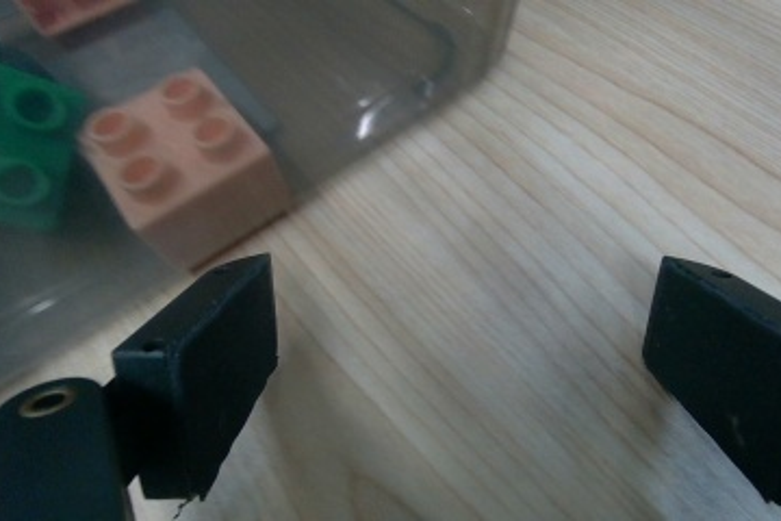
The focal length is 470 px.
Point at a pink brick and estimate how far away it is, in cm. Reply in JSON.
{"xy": [183, 163], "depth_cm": 10.0}
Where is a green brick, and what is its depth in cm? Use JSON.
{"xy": [7, 153], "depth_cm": 9.7}
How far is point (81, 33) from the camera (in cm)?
15.4
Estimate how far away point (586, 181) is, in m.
0.124
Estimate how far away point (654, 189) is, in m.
0.122
